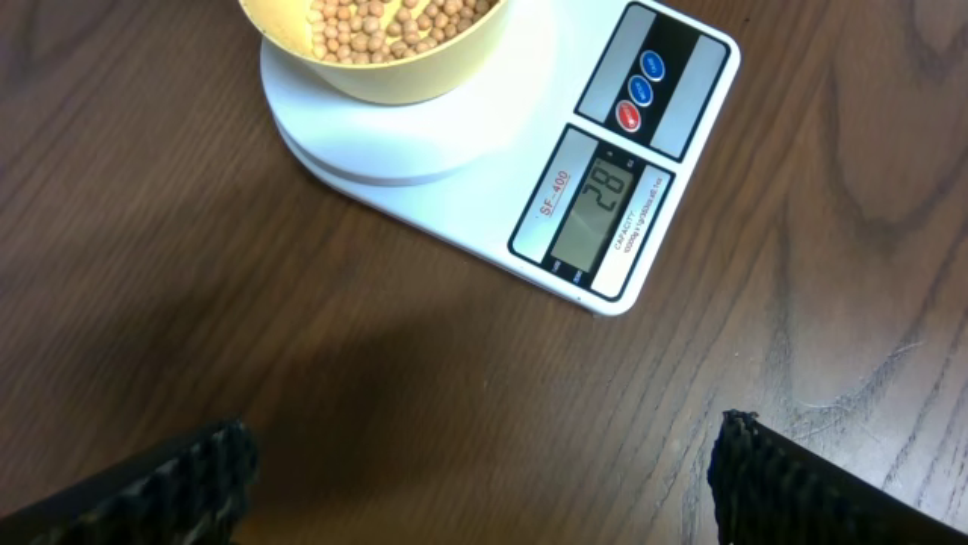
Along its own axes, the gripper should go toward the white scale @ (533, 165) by 2.1 cm to the right and 1.7 cm up.
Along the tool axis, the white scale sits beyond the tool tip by 15.4 cm.
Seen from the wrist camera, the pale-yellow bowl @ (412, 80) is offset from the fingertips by 2.9 cm to the left.
